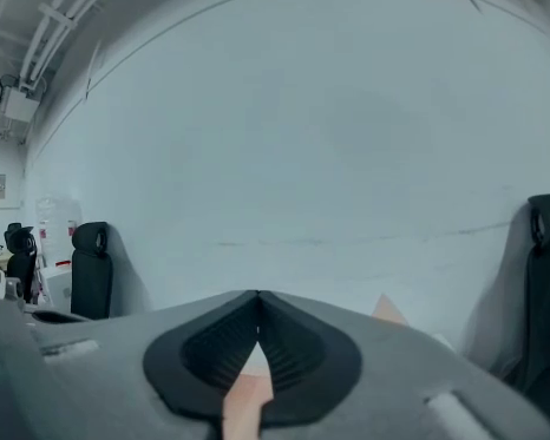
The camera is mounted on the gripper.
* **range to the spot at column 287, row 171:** 49.5 cm
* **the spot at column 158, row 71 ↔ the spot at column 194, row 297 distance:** 102.6 cm
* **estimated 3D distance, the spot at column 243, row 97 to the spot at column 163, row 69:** 51.4 cm
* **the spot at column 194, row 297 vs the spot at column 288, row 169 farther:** The spot at column 194, row 297
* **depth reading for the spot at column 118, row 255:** 69.7 cm
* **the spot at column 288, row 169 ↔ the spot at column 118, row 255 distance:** 89.9 cm
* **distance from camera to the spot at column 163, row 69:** 56.1 cm
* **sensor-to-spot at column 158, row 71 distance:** 56.8 cm
